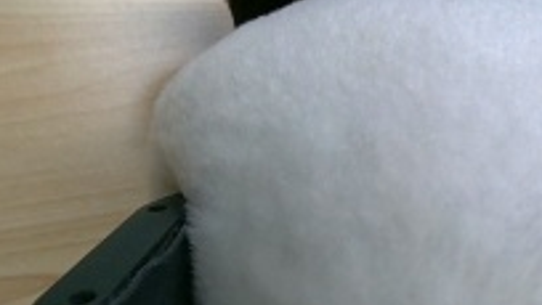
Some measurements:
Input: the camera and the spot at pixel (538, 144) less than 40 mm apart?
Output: No
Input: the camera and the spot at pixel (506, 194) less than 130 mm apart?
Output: Yes
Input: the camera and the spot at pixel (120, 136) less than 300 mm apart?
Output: Yes
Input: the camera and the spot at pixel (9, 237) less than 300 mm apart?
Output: Yes
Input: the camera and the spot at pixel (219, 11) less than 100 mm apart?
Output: No
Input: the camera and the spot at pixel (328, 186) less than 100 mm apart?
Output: Yes
